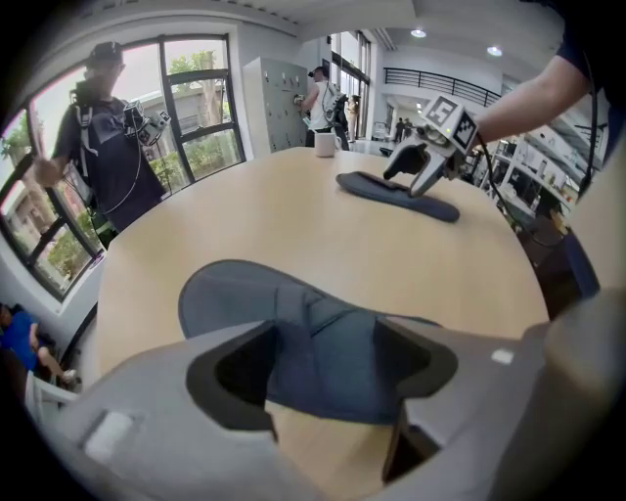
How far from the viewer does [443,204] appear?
0.235 metres

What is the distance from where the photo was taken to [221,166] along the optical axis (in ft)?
6.038

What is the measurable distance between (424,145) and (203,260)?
16.51 inches

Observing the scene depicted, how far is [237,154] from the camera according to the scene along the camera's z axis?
1.935 m

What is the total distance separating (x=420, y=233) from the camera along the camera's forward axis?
7.54 inches

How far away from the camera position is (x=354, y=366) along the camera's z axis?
76mm

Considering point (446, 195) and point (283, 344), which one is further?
point (446, 195)

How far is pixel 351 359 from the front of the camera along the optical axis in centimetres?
8.0

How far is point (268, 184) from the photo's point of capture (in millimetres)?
342

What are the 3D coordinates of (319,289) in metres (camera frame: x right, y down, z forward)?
(0.002, 0.040, 0.139)

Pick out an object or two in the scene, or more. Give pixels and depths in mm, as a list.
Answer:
- pale mug (324, 145): 503 mm

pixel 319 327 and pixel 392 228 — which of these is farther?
pixel 392 228

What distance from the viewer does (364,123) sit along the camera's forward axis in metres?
4.415

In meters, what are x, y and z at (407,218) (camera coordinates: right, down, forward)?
(0.150, -0.048, 0.219)

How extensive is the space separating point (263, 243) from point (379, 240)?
15.4 centimetres

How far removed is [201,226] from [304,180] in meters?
0.252

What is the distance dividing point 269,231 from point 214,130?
2.471 metres

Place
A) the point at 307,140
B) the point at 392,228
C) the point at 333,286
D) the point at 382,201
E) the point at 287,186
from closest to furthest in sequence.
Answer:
1. the point at 333,286
2. the point at 392,228
3. the point at 382,201
4. the point at 287,186
5. the point at 307,140
